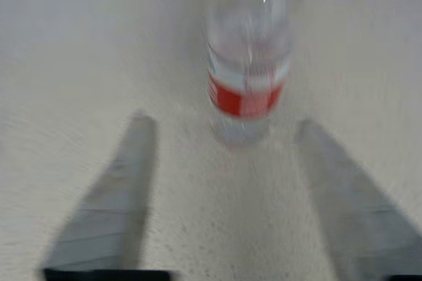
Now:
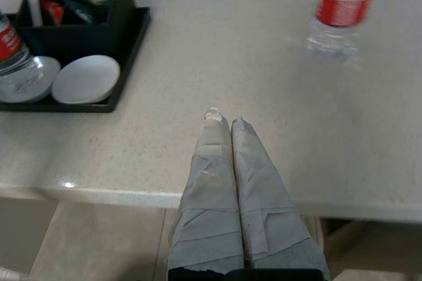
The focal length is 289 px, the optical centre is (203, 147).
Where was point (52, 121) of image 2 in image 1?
out of view
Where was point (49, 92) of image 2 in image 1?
out of view
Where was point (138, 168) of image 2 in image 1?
out of view
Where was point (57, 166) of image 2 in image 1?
out of view
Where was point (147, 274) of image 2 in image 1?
out of view
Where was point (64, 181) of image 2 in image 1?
out of view
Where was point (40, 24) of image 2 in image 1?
out of view
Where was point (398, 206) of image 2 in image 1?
out of view
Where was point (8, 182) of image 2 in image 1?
out of view
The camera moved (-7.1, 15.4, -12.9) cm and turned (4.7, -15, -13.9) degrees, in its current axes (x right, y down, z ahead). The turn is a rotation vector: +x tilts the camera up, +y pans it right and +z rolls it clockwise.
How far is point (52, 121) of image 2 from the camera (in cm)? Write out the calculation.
Same point in image 1: out of view, so can't triangulate
Depth ≈ 41.0 cm
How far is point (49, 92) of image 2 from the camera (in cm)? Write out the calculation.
Same point in image 1: out of view, so can't triangulate
Depth ≈ 43.2 cm
